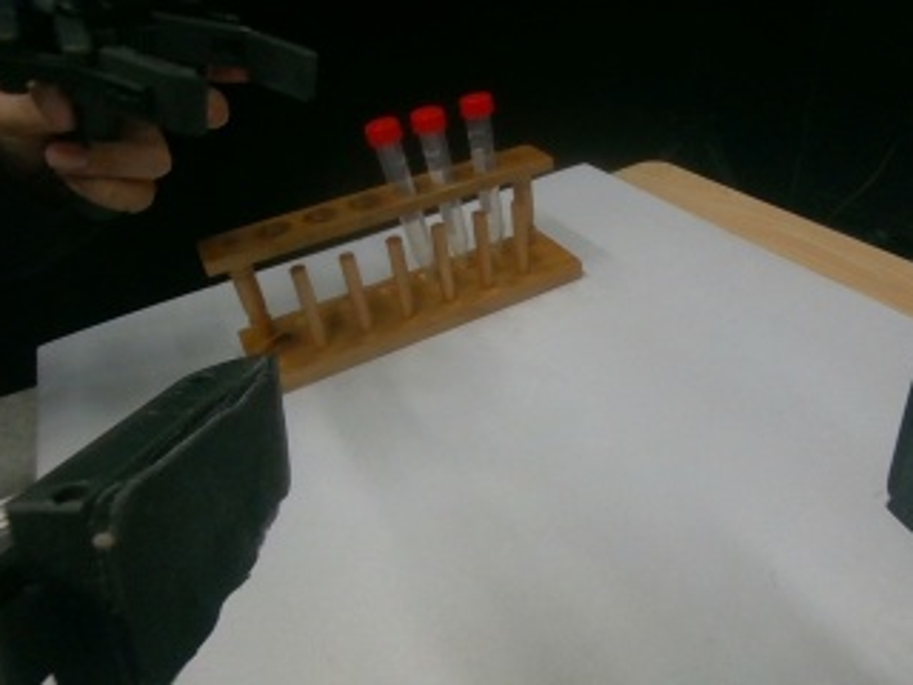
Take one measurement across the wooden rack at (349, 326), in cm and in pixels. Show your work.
Physical size ≈ 19.8 cm
Opposite edges: (249, 313), (531, 220)
Apparent size = √((531 − 249)² + (313 − 220)²) = 297 px
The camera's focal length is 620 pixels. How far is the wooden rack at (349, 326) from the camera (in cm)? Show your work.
Distance from the camera = focal length × physical size ÷ apparent size = 620 × 19.8 ÷ 297 = 41.3 cm
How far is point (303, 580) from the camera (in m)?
0.28
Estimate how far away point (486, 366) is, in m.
0.40
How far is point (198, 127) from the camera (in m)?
0.24
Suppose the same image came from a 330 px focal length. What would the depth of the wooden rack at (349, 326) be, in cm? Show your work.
Distance from the camera = focal length × physical size ÷ apparent size = 330 × 19.8 ÷ 297 = 22.0 cm
